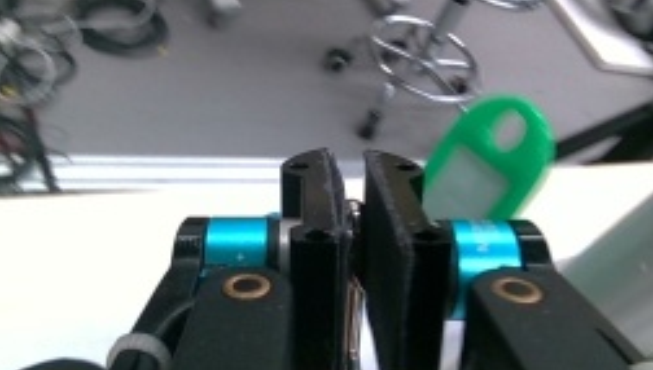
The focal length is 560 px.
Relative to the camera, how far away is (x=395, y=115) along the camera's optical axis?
147.5cm

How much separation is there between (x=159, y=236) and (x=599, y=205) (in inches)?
14.42

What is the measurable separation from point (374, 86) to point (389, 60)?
8.8 centimetres

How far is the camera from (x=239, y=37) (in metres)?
1.488

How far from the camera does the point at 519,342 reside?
62 millimetres

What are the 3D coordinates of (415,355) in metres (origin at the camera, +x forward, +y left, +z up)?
(0.082, -0.013, -0.025)

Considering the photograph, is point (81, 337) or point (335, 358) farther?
point (81, 337)

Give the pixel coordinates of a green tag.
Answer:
[488, 156]

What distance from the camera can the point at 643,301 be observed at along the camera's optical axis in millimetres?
89

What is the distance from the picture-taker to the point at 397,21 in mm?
1582

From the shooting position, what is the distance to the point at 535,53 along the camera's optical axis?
1.925m

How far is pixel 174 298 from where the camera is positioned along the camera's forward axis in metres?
0.075

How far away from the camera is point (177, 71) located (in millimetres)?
1337

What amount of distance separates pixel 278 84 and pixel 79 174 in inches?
21.93

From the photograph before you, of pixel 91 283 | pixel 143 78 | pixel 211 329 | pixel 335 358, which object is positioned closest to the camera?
pixel 211 329

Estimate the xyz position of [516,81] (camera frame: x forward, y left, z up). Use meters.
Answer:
(1.772, -0.586, 0.322)

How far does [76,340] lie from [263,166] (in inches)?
38.73

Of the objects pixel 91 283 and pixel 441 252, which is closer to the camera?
pixel 441 252
